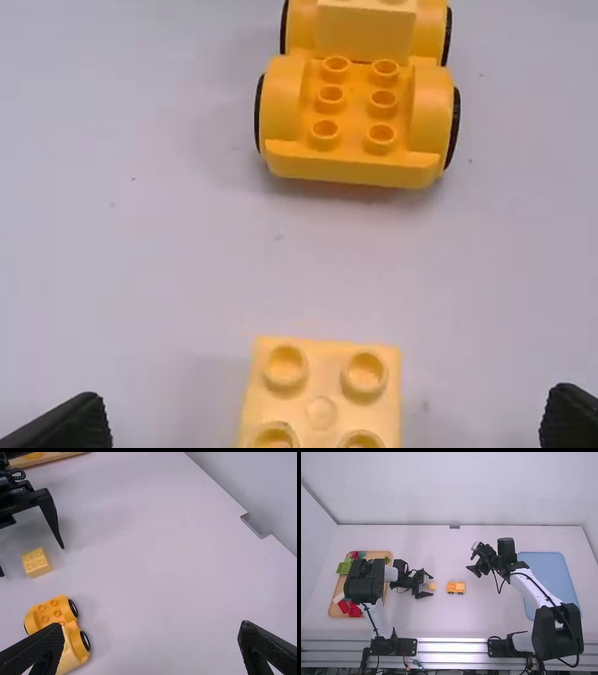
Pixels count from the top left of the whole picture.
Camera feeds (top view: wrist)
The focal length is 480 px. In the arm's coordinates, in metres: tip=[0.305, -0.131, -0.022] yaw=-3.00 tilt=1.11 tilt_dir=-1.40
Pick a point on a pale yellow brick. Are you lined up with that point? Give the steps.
Pale yellow brick: pixel (365, 20)
Going straight down, the gripper lands at: (326, 415)
Error right in the image ≈ 0.014 m
Error up in the image ≈ 0.117 m
Image right, in the arm's axes = (cos(yaw), sin(yaw)) = (cos(-3.00), sin(-3.00)) = (-0.990, -0.141)
Image up, in the arm's axes = (-sin(yaw), cos(yaw)) = (0.141, -0.990)
Move = error right × image right + error up × image up = 0.014 × (-0.990, -0.141) + 0.117 × (0.141, -0.990) = (0.003, -0.118) m
Target = tip + move = (0.305, -0.131) + (0.003, -0.118) = (0.308, -0.249) m
Length of the move = √(0.003² + (-0.118)²) = 0.118 m
Lined up (within 0.02 m)? 0.118 ≥ 0.02, so no
